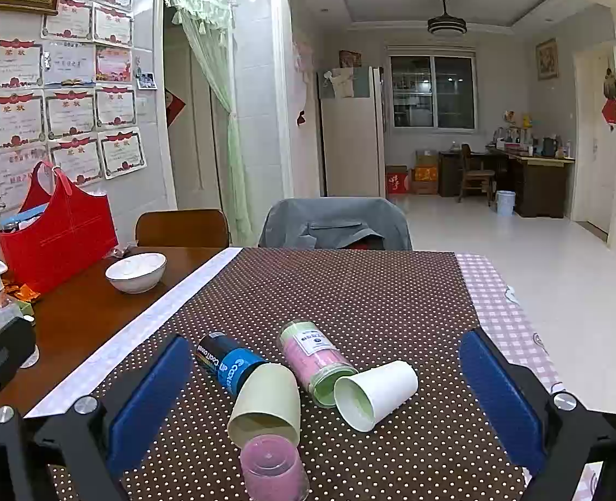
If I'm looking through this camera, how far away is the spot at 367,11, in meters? 3.602 meters
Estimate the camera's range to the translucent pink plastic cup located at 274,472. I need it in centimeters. 25.3 centimeters
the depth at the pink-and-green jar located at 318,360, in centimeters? 40.7 centimeters
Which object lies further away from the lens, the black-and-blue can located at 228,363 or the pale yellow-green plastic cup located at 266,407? The black-and-blue can
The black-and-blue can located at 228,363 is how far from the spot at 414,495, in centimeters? 27.9 centimeters
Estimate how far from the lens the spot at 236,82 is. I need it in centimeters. 235.2 centimeters
